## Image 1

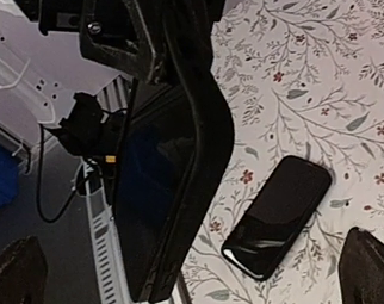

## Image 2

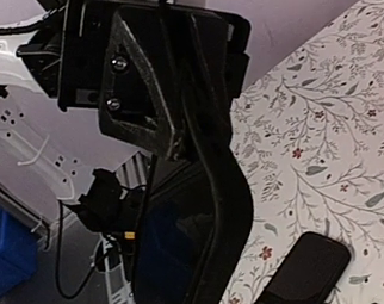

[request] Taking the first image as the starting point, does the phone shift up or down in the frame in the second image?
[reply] down
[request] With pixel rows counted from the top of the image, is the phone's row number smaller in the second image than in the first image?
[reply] no
